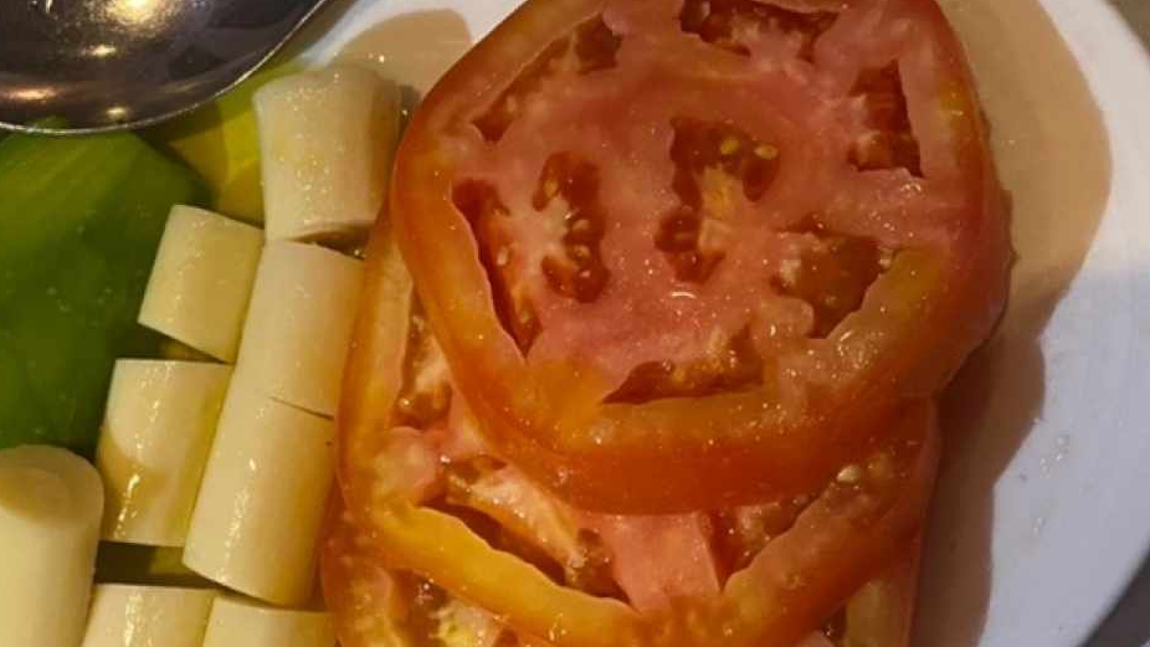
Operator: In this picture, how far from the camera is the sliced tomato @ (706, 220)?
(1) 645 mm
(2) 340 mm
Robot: 2
